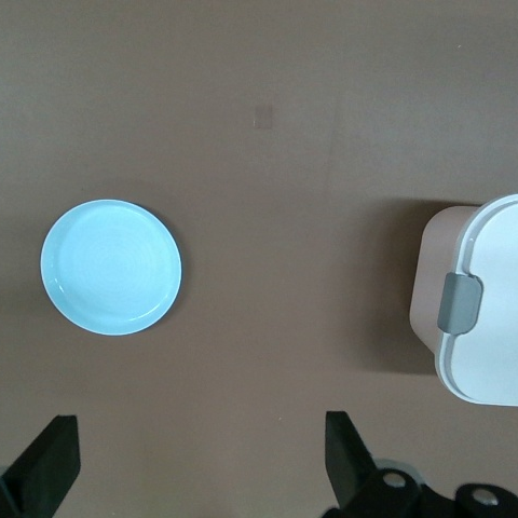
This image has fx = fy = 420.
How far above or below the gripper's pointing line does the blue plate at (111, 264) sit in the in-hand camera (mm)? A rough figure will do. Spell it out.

up: twenty-five millimetres

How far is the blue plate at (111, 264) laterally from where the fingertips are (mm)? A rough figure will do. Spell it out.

left: one hundred fifty-three millimetres

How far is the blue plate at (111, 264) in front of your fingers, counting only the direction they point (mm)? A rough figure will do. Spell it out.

four hundred eight millimetres

